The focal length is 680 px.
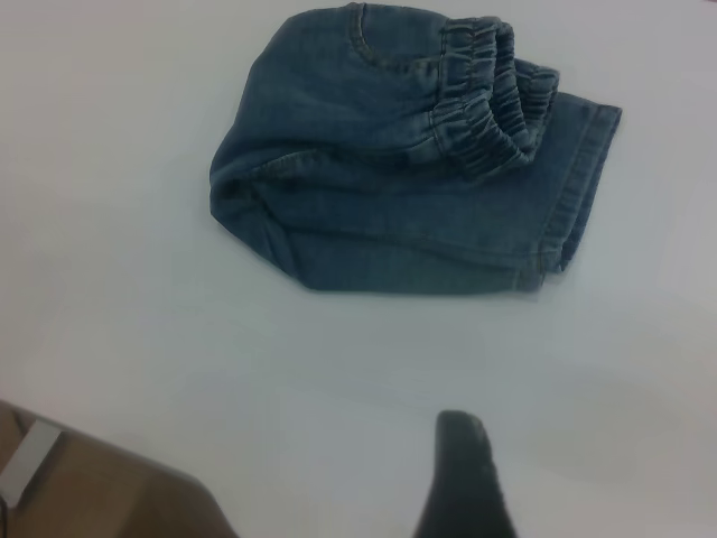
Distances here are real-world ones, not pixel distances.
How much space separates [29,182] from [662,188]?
19.55 inches

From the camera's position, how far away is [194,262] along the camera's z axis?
0.500 metres

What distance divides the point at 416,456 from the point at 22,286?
29.6 centimetres

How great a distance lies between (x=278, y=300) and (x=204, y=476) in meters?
0.130

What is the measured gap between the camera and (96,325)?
0.466 m

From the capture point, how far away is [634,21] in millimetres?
641

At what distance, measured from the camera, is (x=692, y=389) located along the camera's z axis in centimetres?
45.0

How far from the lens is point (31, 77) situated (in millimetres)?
611

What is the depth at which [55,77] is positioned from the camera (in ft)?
2.005

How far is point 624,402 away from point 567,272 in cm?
10.2

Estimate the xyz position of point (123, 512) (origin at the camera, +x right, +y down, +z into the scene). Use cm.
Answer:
(-13.5, 13.9, 40.4)

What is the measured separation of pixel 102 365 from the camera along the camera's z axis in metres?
0.451

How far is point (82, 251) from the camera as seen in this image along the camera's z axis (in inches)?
19.81

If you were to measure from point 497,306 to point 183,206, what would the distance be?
0.250 meters

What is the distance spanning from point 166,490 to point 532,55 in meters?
0.479

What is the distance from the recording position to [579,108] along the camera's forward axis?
572 millimetres

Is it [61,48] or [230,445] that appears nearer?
[230,445]

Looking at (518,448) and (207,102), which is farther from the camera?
(207,102)

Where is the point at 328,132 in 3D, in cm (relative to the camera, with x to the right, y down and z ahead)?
(-1.8, -10.6, 50.4)

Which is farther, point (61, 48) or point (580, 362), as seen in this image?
point (61, 48)

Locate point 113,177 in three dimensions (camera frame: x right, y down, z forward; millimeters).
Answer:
(-190, -78, 544)
